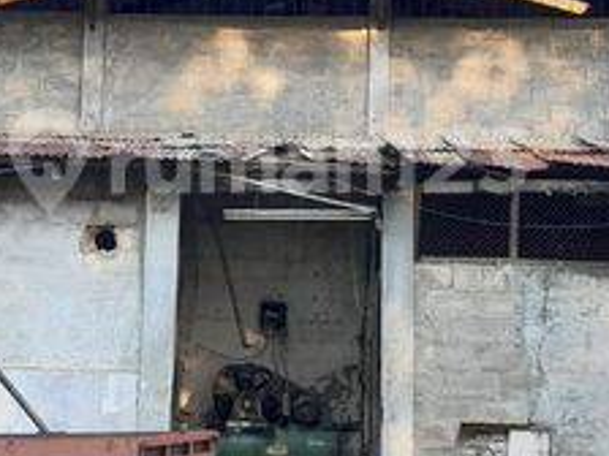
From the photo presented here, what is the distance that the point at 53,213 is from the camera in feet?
43.5

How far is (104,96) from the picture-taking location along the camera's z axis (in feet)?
46.2

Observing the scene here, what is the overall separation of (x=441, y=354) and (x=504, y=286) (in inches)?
31.2

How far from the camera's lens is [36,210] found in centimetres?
1324

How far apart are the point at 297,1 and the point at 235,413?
15.8ft

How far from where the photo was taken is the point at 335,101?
14043 mm

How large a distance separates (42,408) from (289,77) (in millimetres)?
3778

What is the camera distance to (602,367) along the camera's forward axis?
42.7 feet

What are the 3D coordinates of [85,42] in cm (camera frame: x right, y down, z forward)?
(-205, -174, 1408)

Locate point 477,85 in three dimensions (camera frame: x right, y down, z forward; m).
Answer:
(1.60, -1.33, 14.05)

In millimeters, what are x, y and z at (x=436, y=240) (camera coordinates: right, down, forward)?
(1149, 103, 13293)

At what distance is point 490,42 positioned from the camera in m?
14.1

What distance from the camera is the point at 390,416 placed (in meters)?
13.0

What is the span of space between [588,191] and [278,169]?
2.70m

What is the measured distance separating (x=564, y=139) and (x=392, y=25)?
1899 mm

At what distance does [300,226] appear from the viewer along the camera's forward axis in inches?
690

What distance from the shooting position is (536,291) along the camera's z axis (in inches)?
515
